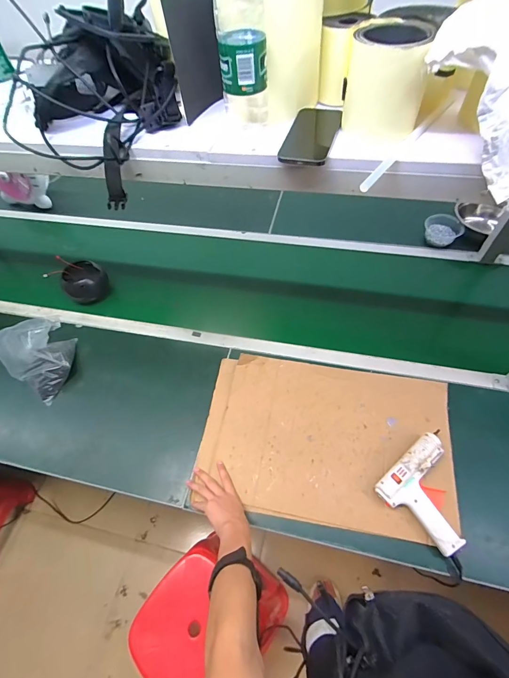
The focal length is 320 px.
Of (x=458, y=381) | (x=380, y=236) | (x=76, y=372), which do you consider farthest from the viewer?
(x=380, y=236)

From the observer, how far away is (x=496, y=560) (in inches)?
23.18

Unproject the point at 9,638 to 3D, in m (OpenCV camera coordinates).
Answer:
(-0.866, 1.058, 1.145)

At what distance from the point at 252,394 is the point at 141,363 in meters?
0.32

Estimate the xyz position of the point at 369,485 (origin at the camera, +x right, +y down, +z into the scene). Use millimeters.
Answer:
(235, 300, 664)

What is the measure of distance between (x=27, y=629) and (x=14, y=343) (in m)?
1.11

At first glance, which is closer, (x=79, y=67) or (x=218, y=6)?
(x=218, y=6)

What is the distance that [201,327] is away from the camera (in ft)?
3.94

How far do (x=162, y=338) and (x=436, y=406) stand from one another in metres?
0.70

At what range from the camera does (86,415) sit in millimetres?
810

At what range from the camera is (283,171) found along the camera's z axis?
499mm

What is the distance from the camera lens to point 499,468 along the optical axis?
67.6 cm

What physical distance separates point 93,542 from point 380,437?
124.7 cm

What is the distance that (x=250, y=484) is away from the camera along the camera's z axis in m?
0.69

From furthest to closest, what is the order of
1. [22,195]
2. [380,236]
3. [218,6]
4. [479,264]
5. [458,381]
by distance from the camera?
[22,195], [380,236], [479,264], [458,381], [218,6]

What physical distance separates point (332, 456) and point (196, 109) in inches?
27.91

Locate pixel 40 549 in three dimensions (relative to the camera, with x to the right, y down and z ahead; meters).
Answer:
(-0.860, 0.849, 1.305)

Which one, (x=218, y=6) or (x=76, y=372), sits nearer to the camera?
(x=218, y=6)

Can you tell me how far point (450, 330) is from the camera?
0.90 m

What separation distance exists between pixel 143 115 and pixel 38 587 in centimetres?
163.0

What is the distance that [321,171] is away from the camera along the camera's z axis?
484mm

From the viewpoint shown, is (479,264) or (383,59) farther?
(479,264)

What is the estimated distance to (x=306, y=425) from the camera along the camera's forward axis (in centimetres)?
74.0
